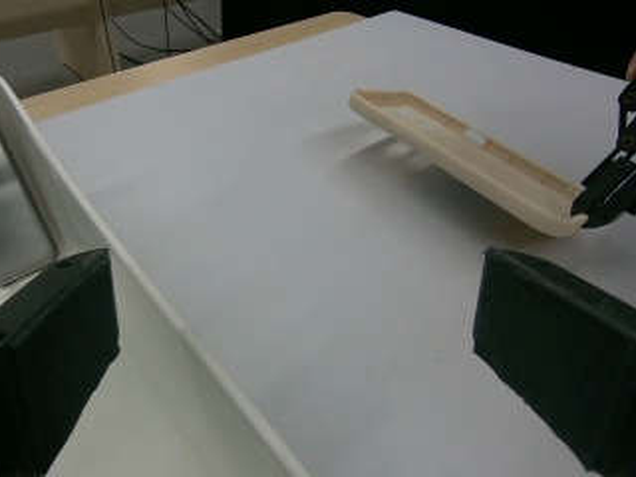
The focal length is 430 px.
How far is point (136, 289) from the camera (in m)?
0.14
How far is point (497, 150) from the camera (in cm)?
30.7
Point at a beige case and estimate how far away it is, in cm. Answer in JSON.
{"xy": [527, 183], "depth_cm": 28.9}
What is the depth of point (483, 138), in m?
0.31
